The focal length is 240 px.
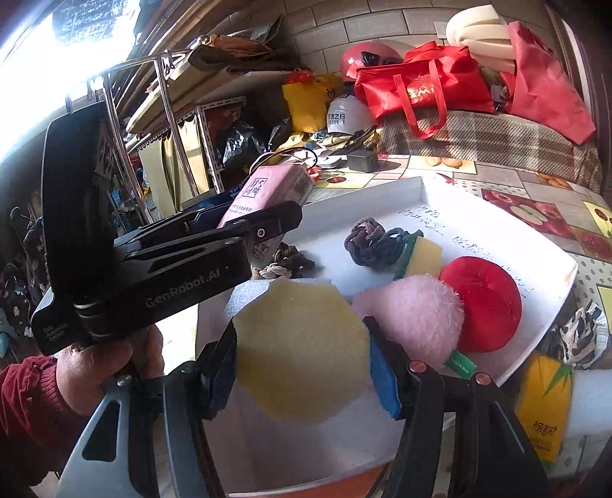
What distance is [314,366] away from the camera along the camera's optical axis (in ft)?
0.314

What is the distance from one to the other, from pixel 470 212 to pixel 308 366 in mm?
253

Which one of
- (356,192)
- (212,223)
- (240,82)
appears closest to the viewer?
(212,223)

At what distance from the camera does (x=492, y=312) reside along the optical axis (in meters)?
0.097

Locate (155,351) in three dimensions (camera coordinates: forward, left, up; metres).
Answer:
(0.121, 0.095, -0.059)

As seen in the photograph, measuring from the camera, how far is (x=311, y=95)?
0.727 m

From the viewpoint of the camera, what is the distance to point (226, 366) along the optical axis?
0.084 m

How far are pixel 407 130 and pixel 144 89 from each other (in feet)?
5.874

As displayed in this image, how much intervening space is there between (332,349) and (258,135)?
1.004 m

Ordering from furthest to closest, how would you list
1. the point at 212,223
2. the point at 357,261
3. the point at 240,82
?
the point at 240,82, the point at 357,261, the point at 212,223

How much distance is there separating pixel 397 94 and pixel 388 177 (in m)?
0.319

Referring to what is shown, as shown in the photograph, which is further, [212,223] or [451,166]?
[451,166]

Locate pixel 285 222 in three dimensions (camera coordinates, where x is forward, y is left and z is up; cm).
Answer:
(14.1, 1.0, 2.3)

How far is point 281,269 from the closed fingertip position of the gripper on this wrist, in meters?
0.092

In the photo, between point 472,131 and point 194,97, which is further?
point 194,97

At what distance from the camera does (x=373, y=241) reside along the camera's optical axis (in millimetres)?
201

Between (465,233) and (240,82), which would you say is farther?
(240,82)

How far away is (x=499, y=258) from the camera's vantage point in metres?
0.180

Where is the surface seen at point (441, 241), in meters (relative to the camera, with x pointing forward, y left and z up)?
(0.225, -0.150, 0.020)

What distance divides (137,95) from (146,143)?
50.6cm

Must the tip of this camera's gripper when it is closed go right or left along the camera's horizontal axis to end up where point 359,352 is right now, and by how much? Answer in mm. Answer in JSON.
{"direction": "right", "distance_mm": 24}

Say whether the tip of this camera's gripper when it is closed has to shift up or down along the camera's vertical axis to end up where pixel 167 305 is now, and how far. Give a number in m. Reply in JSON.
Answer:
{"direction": "up", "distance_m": 0.019}

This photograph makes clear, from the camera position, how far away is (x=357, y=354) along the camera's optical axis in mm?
98

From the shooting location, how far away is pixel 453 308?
3.89 inches

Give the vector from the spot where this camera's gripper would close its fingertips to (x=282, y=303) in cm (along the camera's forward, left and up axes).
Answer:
(-1.6, 1.1, 1.6)

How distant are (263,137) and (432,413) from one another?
3.460 feet

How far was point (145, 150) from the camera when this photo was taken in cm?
127.2
